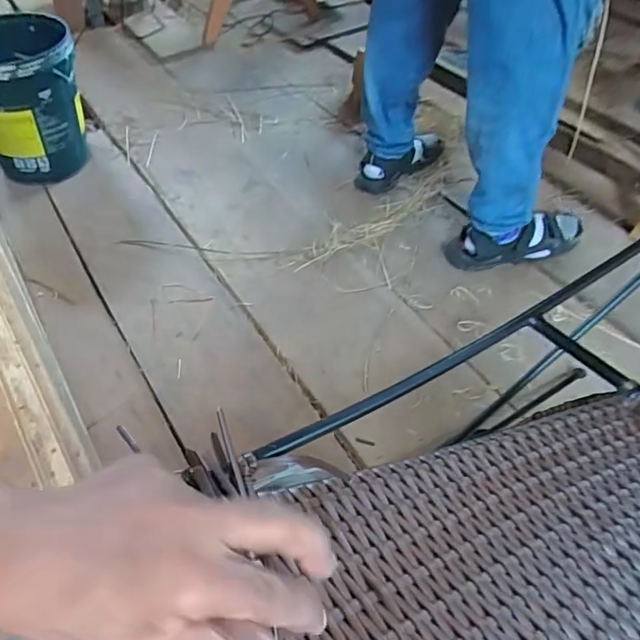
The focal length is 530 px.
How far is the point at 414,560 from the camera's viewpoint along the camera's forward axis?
0.340 m

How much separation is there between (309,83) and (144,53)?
597 mm

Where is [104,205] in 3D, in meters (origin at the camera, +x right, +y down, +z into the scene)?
(-0.571, -0.296, 1.355)

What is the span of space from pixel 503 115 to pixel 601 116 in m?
0.894

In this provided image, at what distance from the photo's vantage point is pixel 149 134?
1.598 meters

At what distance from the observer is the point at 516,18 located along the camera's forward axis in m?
1.115

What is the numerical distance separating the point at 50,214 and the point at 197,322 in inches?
23.61

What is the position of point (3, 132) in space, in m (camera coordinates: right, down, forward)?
(-0.808, -0.474, 1.293)

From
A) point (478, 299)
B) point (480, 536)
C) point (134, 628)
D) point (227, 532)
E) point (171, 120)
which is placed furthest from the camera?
point (171, 120)

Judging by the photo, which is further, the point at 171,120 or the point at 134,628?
the point at 171,120

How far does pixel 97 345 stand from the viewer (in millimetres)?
1070

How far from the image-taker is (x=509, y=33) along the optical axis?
1.126 m

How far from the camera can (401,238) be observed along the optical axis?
4.433 feet

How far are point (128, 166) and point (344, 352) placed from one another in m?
0.908

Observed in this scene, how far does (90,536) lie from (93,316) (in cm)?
105.1

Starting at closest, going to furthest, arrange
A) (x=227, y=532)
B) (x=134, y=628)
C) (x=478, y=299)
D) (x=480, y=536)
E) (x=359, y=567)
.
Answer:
(x=134, y=628) < (x=227, y=532) < (x=359, y=567) < (x=480, y=536) < (x=478, y=299)

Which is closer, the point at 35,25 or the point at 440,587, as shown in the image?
the point at 440,587

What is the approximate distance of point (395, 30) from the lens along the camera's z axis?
1.315 metres

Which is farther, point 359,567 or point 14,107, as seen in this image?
point 14,107

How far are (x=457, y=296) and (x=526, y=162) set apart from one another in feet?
0.906

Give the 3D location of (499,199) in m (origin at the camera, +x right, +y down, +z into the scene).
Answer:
(0.344, -0.231, 1.189)

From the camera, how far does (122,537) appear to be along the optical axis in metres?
0.176

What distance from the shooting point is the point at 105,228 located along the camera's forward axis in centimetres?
131.6
